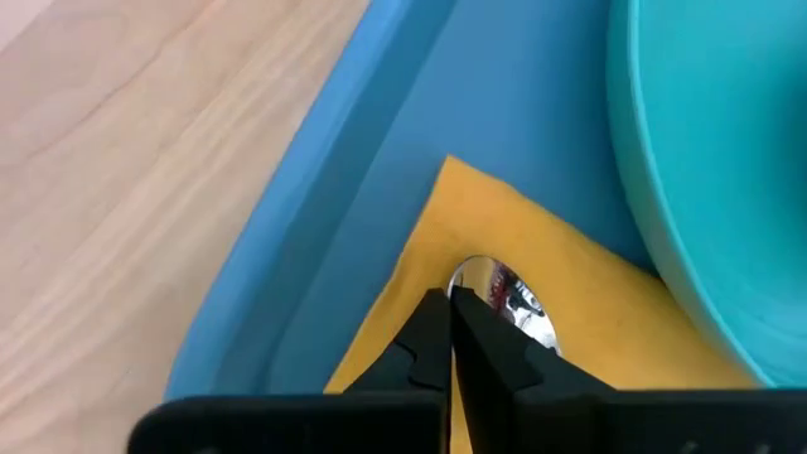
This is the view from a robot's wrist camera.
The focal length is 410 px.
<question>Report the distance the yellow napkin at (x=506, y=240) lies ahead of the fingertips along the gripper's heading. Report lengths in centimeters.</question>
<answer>I'd say 1.4 centimeters.</answer>
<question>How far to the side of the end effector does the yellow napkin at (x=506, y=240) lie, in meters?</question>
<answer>Something like 0.019 meters to the right.</answer>
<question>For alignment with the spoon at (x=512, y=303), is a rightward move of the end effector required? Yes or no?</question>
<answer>Yes</answer>
